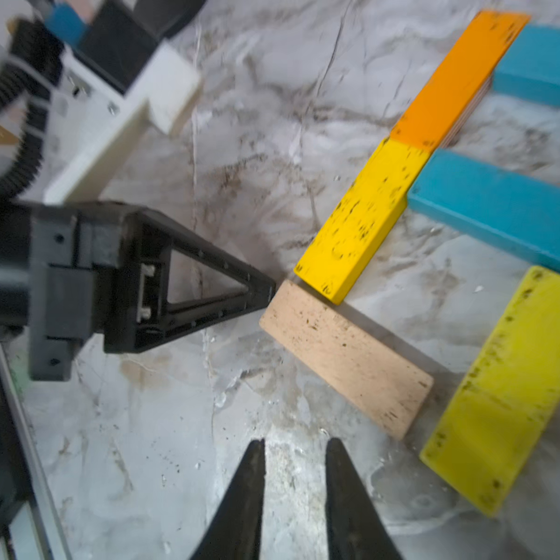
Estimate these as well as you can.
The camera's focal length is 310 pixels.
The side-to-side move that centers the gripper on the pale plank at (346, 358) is 2.3 cm right.
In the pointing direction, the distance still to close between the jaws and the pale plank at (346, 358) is 5.7 cm.
